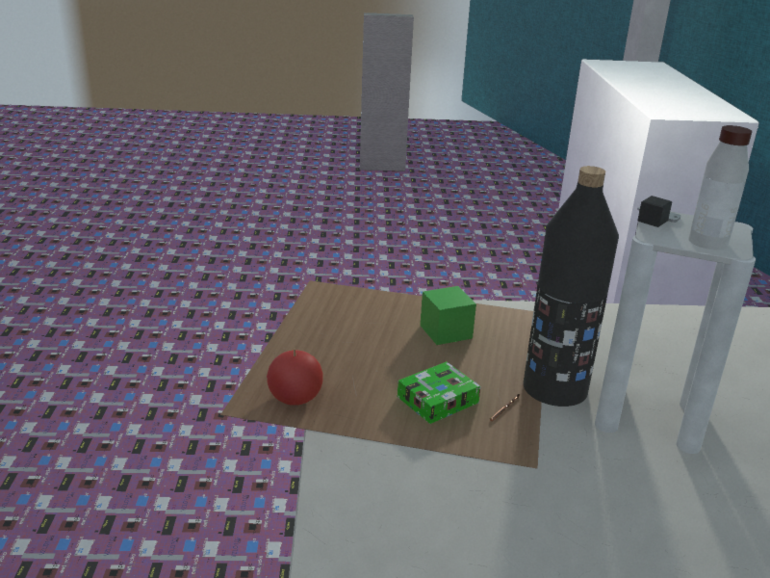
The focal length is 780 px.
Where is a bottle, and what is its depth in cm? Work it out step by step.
Position in the image: (721, 190)
Edge pixels: (707, 247), (737, 126)
Apparent span = √((737 - 707)² + (247 - 126)²) = 125 px
Actual span ≈ 13.3 cm
Distance from the camera = focal length · actual span / apparent span = 780 · 13.3 / 125 = 83.0 cm
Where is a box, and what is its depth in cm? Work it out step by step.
Position in the image: (438, 392)
Edge pixels: (407, 405), (469, 378)
Apparent span = √((469 - 407)² + (405 - 378)²) = 68 px
Actual span ≈ 9.0 cm
Distance from the camera = focal length · actual span / apparent span = 780 · 9.0 / 68 = 103.2 cm
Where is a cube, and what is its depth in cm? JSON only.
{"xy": [654, 211], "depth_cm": 90.5}
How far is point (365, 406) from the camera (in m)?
1.015
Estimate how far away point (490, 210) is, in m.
4.061
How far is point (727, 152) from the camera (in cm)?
81.9
